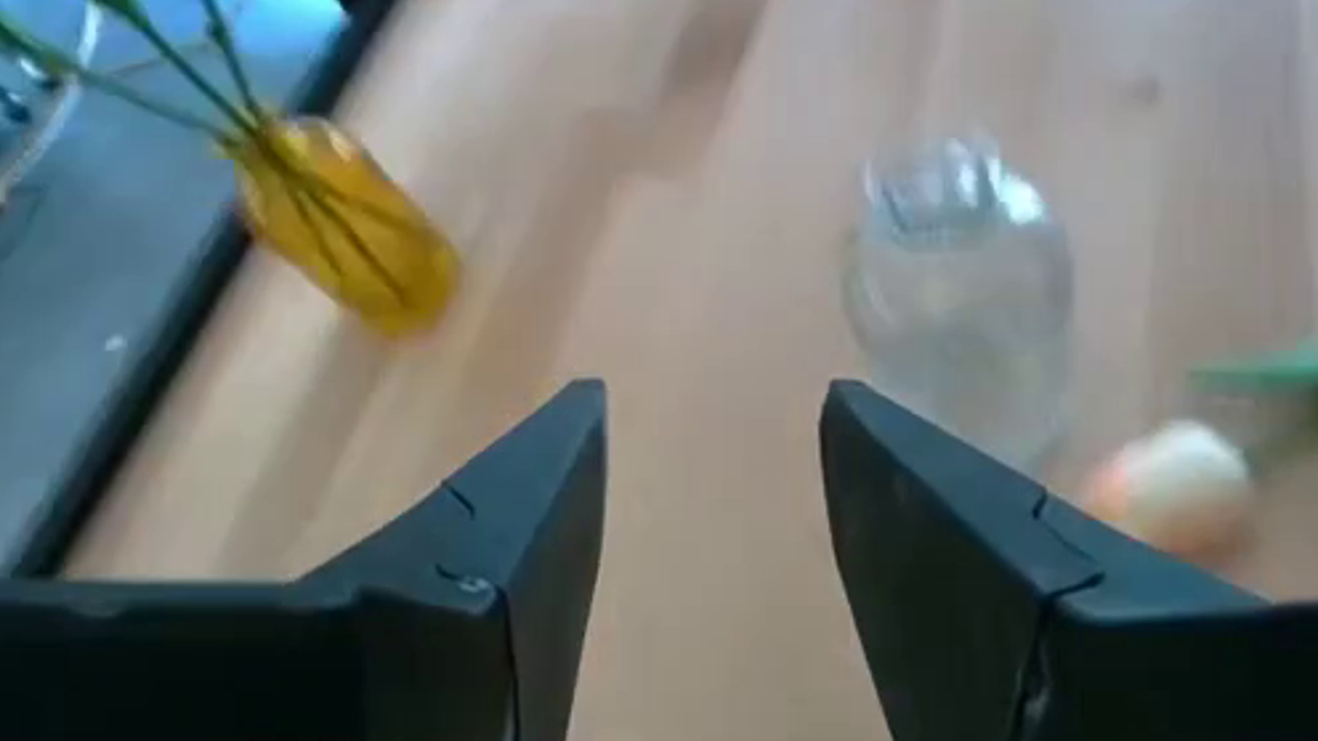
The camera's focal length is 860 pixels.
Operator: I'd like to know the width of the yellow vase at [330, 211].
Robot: Probably around 5.9 cm.
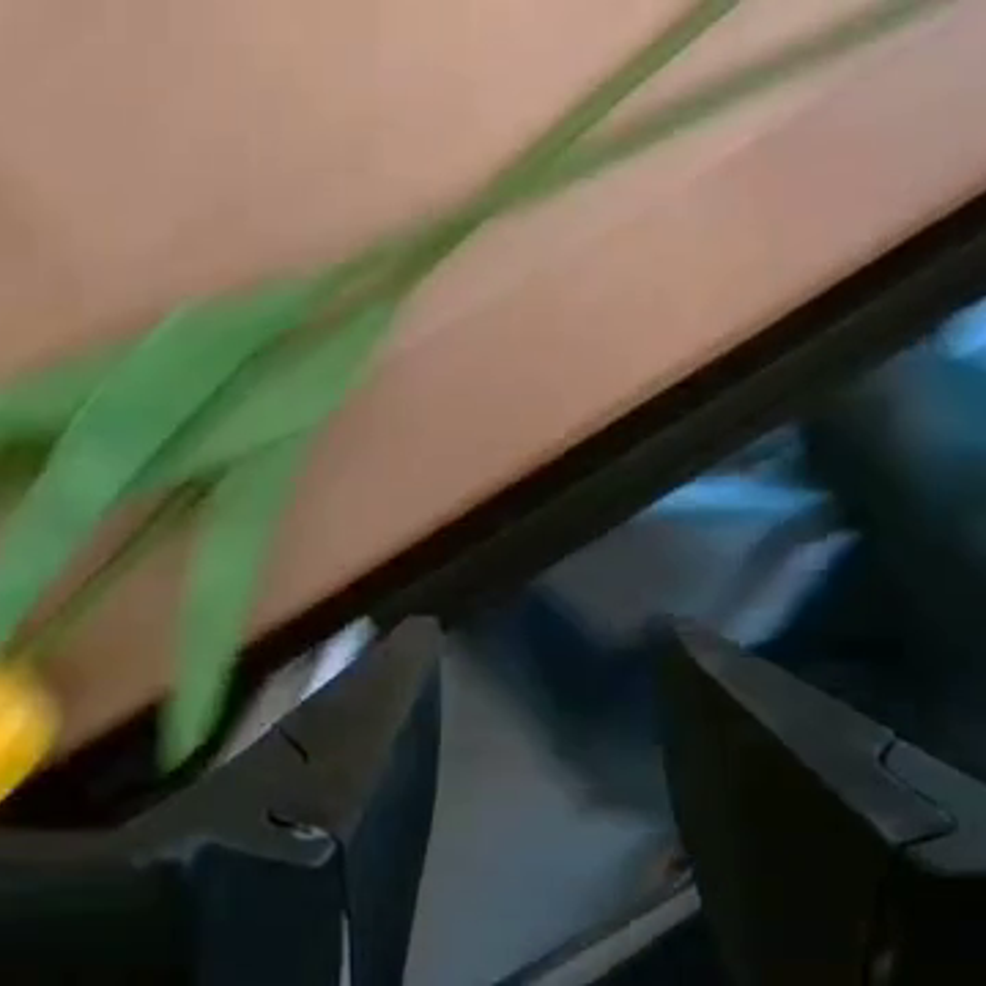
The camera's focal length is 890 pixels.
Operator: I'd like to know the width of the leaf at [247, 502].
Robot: Probably around 1.8 cm.
